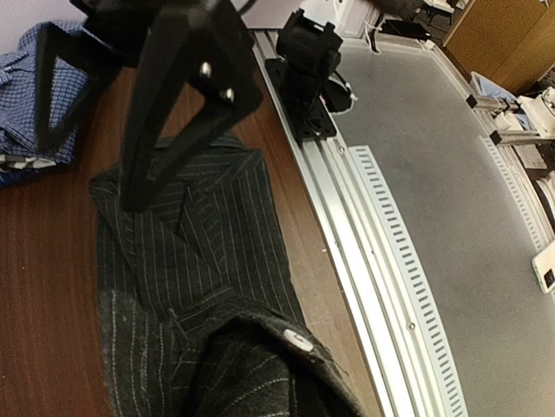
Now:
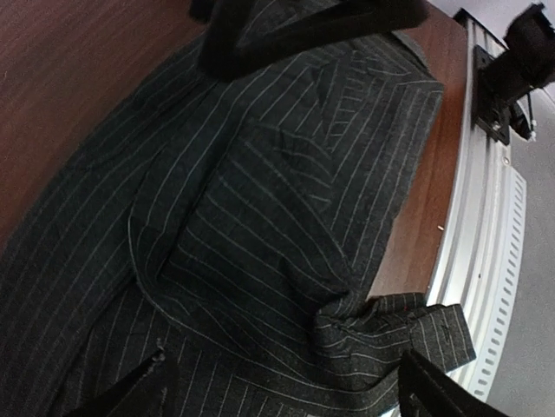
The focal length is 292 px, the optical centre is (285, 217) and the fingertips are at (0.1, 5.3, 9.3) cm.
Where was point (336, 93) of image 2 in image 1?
[200, 234]
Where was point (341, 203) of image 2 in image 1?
[255, 300]
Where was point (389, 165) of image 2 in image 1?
[264, 252]
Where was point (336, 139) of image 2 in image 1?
[223, 263]
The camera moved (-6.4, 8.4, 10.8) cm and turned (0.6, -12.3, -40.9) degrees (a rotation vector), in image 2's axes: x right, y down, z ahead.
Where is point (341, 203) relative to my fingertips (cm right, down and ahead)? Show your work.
Same point in image 1: (255, 300)
Lens distortion: small
Without the rotation = (255, 300) rotated by (-0.6, 12.3, 40.9) degrees = (265, 283)
Parallax in y = 283 - 203 = 80 px
Pixels from centre = 283 - 217 = 66 px
Depth = (focal length · move down - pixels from centre · move ahead) / parallax = (292 · 8.4 - 66 · 10.8) / 80 = (2452.8 - 712.8) / 80 = 1740 / 80 = 21.8 cm
Right of the camera = (x - centre x) · depth / focal length = (341 - 285) · 21.8 / 292 = 4.2 cm
Down from the camera = (y - centre y) · depth / focal length = (203 - 217) · 21.8 / 292 = -1.0 cm
From the fingertips = (right, down, depth) - fingertips = (4.2, -1.0, 21.8) - (0.1, 5.3, 9.3) = (4.1, -6.3, 12.5) cm
Would the fingertips close on that exact spot? no
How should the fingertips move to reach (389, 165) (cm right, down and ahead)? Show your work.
Same point in image 1: (264, 252)
Lens distortion: small
Without the rotation = (264, 252) rotated by (-0.6, 12.3, 40.9) degrees = (303, 254)
Parallax in y = 254 - 165 = 89 px
Pixels from centre = 254 - 217 = 37 px
Depth = (focal length · move down - pixels from centre · move ahead) / parallax = (292 · 8.4 - 37 · 10.8) / 89 = (2452.8 - 399.6) / 89 = 2053.2 / 89 = 23.1 cm
Right of the camera ≈ 8.7 cm
Down from the camera ≈ -4.3 cm
From the fingertips = (right, down, depth) - fingertips = (8.7, -4.3, 23.1) - (0.1, 5.3, 9.3) = (8.6, -9.6, 13.8) cm
Would the fingertips close on that exact spot? no
